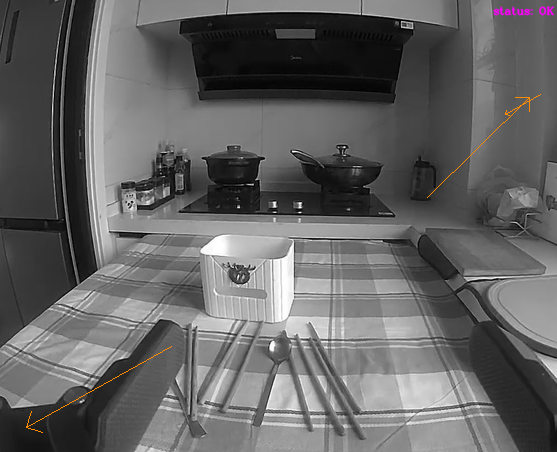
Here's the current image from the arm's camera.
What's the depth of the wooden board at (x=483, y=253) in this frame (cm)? 69.0
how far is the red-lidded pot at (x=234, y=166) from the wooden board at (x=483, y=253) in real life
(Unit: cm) 92.1
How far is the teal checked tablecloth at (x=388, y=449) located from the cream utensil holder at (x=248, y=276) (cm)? 36.4
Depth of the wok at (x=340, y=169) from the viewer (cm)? 118.7
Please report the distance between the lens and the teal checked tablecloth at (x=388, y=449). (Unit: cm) 31.6
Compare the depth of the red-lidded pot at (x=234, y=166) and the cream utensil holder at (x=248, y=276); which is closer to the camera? cream utensil holder
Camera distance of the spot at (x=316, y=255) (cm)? 94.5
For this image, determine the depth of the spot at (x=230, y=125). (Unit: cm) 157.3
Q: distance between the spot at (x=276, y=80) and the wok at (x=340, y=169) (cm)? 52.7
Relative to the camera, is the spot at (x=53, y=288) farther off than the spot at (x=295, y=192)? no
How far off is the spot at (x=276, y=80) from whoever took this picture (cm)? 139.4
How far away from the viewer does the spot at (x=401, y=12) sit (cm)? 103.3
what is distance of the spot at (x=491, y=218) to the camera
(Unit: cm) 95.0
